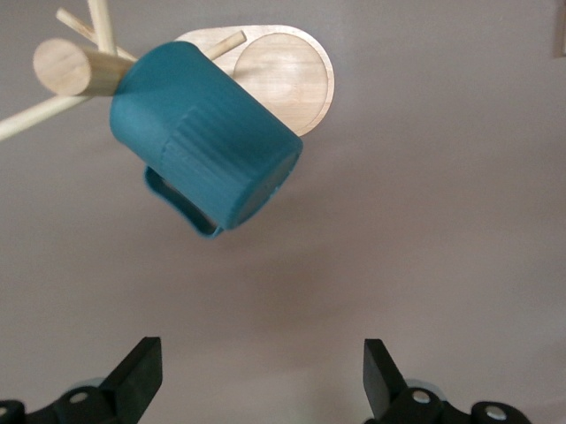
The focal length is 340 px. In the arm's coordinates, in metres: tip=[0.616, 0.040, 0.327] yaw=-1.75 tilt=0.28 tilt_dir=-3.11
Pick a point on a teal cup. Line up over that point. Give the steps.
Teal cup: pixel (218, 155)
Where the gripper would land: (263, 175)
Gap right in the picture ~ -0.021 m
Gap up in the picture ~ 0.082 m
Picture right, in the arm's axes = (cos(yaw), sin(yaw)) = (cos(-1.75), sin(-1.75)) = (-0.178, -0.984)
Picture up, in the arm's axes = (-sin(yaw), cos(yaw)) = (0.984, -0.178)
Move = gap right * picture right + gap up * picture up = -0.021 * (-0.178, -0.984) + 0.082 * (0.984, -0.178) = (0.084, 0.006) m
Target = tip + move = (0.616, 0.040) + (0.084, 0.006) = (0.700, 0.046) m
Length of the move = sqrt(0.084**2 + 0.006**2) = 0.084 m
Lined up before the move (within 0.02 m)? 0.084 >= 0.02, so no
